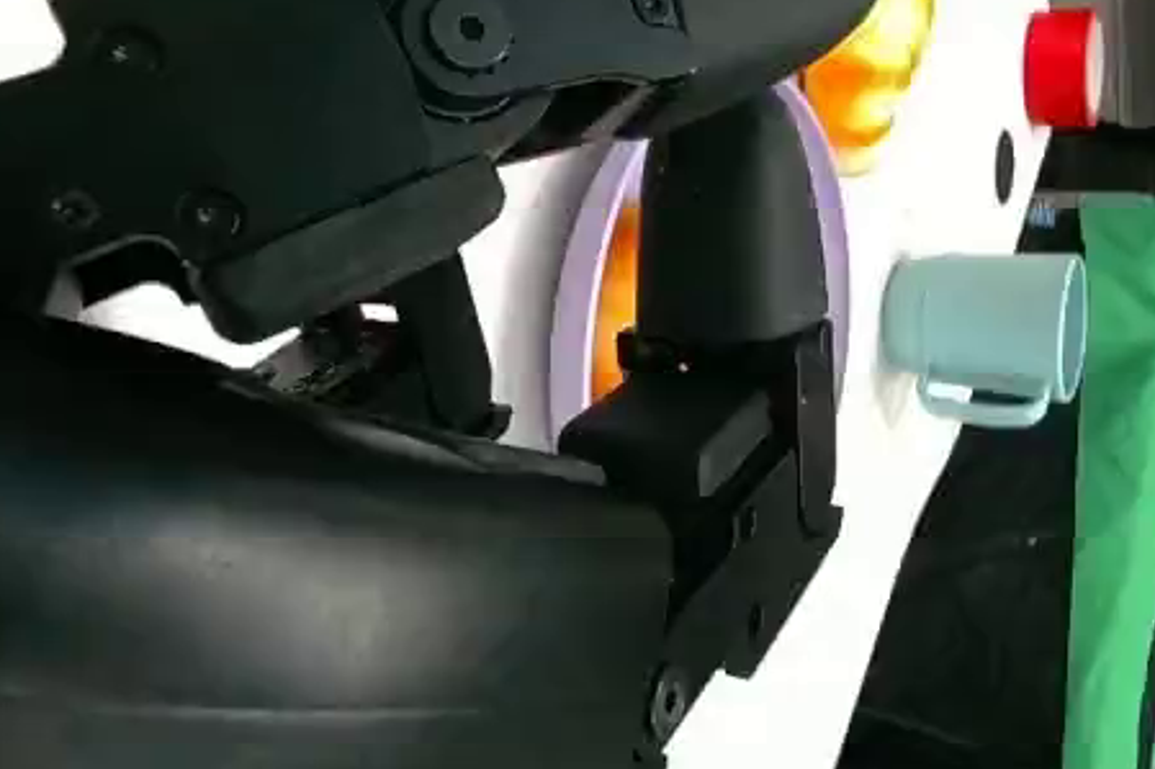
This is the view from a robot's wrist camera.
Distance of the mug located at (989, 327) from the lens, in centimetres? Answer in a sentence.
The mug located at (989, 327) has a depth from the camera of 52.9 cm.
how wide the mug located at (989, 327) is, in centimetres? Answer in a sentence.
The width of the mug located at (989, 327) is 11.5 cm.
